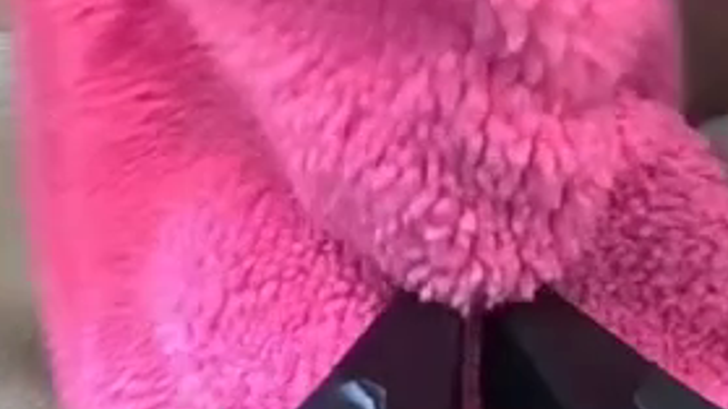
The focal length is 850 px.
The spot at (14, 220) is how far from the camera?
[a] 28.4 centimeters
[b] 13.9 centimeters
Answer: [b]
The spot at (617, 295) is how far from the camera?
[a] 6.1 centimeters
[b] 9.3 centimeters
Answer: [b]
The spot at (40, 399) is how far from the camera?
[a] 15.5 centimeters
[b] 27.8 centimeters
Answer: [a]
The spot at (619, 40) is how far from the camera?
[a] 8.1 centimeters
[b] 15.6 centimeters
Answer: [a]
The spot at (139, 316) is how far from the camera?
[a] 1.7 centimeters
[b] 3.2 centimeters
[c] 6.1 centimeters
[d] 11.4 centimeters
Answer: [d]
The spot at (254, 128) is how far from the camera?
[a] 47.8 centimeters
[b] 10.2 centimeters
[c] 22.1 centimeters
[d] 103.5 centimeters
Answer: [b]
